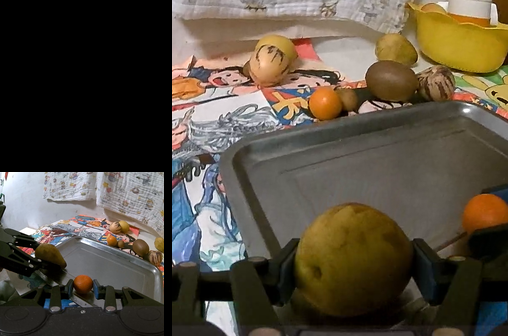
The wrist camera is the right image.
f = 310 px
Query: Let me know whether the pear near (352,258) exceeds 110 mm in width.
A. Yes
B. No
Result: B.
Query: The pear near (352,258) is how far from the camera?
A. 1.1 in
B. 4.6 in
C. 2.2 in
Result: B.
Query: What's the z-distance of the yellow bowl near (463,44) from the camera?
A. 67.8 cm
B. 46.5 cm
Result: B.
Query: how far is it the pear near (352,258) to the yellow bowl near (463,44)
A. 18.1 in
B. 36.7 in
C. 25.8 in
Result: A.
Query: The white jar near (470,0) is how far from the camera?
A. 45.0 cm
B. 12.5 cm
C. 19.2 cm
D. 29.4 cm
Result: A.
